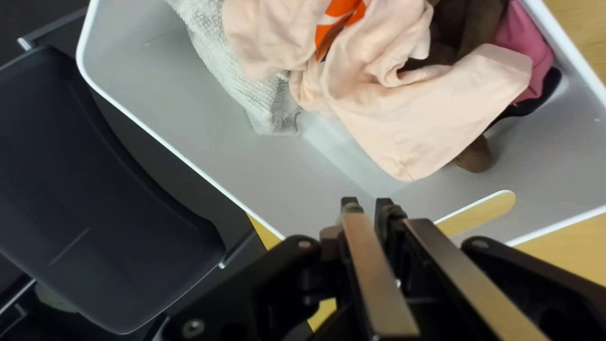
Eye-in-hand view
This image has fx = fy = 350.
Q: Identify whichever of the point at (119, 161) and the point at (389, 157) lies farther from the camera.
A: The point at (119, 161) is the farther one.
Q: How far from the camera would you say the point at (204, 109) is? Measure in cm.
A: Estimated at 39.9cm.
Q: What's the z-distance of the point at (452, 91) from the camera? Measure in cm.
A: Roughly 27.7cm from the viewpoint.
